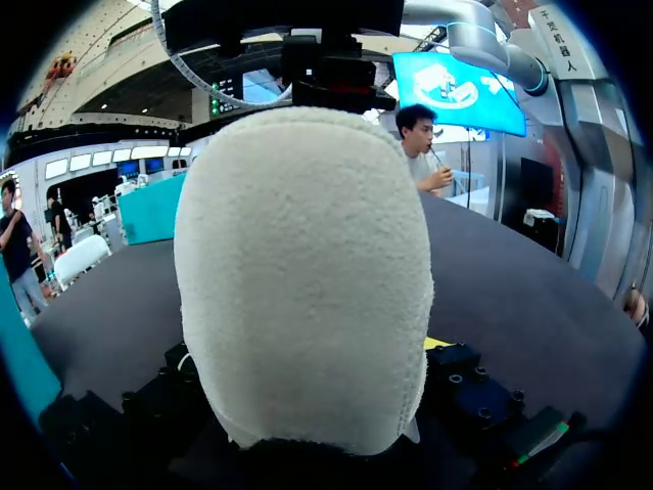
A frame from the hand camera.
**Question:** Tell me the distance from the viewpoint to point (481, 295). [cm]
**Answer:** Around 16.7 cm.

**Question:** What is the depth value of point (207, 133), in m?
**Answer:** Around 5.740 m.

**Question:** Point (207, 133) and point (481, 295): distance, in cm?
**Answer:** Around 788.3 cm.

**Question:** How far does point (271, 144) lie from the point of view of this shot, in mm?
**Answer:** Around 39 mm.

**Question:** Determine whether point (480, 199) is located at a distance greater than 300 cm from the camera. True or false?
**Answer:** False.

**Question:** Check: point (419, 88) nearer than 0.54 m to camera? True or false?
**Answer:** False.

